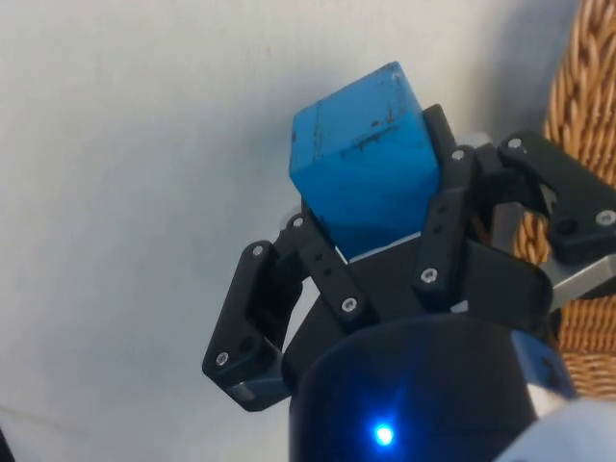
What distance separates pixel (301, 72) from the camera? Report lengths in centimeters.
30.7 cm.

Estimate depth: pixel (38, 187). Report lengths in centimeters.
35.4 cm.

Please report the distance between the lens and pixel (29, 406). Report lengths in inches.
18.9 in.

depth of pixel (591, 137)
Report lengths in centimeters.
31.1 cm.

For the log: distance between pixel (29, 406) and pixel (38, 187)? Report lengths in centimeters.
21.9 cm.

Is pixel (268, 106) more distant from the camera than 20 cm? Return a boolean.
True

